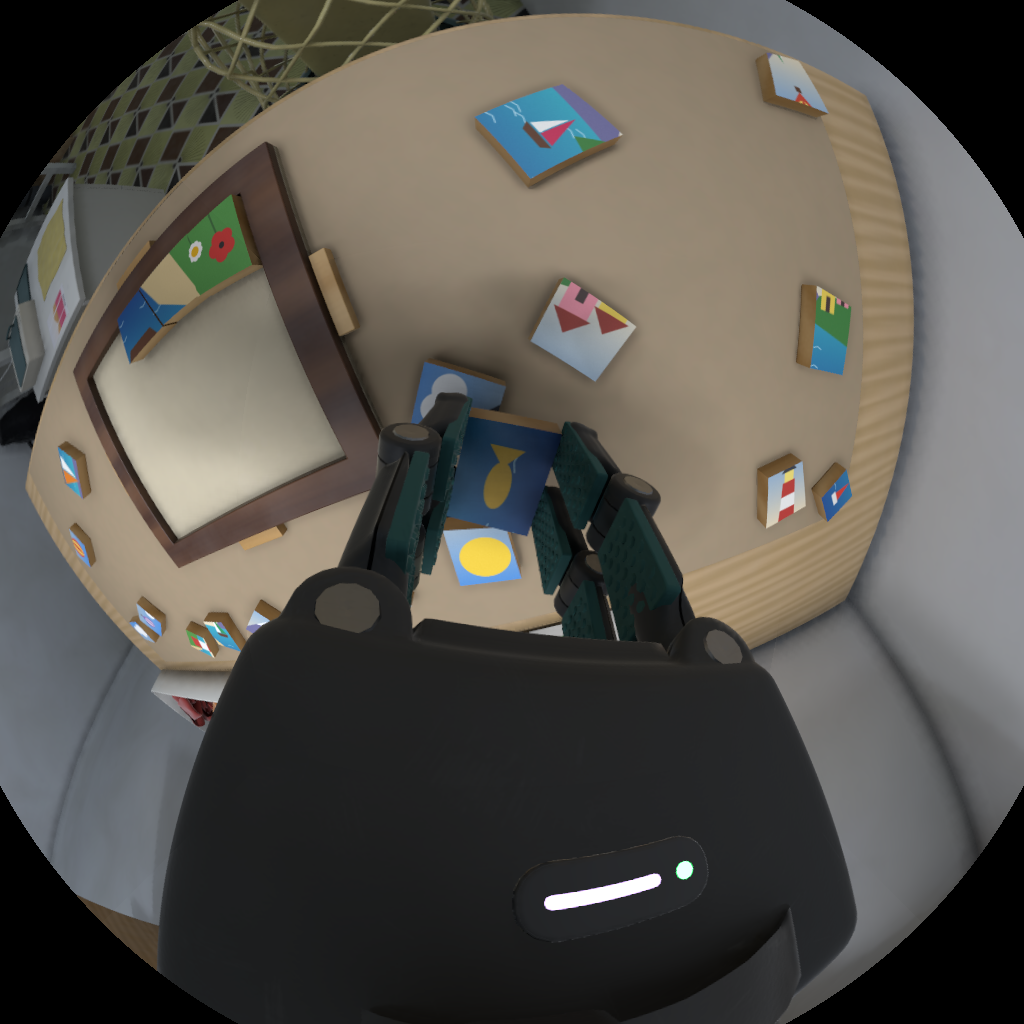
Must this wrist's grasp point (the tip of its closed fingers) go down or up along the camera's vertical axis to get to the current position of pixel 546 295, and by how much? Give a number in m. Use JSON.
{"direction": "up", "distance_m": 0.100}

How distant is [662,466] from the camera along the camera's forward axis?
21.1 cm

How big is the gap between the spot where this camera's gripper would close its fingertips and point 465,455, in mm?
21

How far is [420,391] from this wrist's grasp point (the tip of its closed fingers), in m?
0.074

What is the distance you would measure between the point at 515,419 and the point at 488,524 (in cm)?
4.7

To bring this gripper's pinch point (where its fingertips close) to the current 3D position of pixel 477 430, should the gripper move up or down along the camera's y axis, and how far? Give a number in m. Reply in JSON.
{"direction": "up", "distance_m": 0.021}

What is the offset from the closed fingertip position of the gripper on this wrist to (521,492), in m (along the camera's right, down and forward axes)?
(0.007, 0.002, 0.017)

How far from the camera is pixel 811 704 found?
11.19 inches

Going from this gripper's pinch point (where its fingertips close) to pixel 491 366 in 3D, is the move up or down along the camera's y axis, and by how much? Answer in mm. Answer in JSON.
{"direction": "up", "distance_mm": 67}

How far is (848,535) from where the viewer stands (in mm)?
277

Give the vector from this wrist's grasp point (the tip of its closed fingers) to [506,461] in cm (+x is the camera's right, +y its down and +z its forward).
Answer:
(0.1, -1.0, 0.9)

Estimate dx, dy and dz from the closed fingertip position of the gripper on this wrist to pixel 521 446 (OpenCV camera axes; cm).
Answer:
(0.7, -1.6, 0.6)

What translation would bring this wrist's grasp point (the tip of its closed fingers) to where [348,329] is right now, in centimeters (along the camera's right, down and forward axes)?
(-8.0, -8.3, 1.9)

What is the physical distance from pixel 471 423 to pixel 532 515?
4.8cm

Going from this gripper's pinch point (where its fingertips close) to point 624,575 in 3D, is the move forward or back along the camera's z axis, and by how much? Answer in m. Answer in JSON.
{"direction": "back", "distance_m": 0.052}

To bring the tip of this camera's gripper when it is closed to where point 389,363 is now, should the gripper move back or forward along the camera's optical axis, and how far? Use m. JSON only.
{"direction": "forward", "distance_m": 0.040}

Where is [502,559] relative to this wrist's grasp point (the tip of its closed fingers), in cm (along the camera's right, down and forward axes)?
(-0.3, 4.0, 9.6)

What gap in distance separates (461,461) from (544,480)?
3.5 cm

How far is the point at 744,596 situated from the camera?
0.310m

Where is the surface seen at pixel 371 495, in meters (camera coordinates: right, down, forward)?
(-0.029, -0.003, 0.068)
